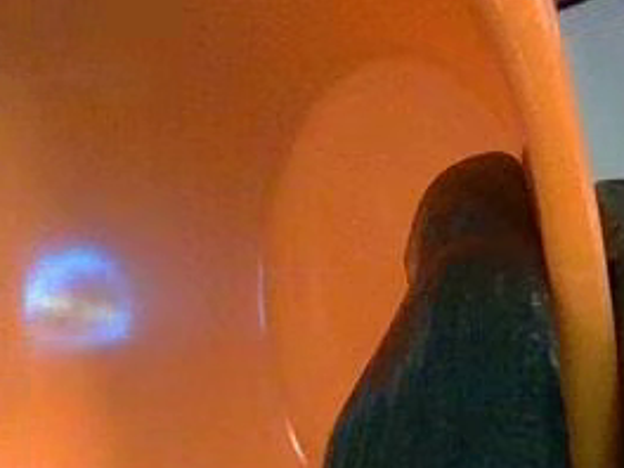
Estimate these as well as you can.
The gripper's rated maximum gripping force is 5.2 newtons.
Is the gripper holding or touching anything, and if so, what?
The rim of the orange container
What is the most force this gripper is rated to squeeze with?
5.2 newtons
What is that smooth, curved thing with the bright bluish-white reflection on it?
It looks like the inside of an orange bowl or similar rounded container.
Estimate how far the spot at x=221, y=277 lies from the orange bowl at x=204, y=296 in the physical scene. (Unit: mm)
around 7 mm
Depth estimate for the spot at x=455, y=275, please. (Unit: mm)
around 69 mm
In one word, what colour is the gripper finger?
Black
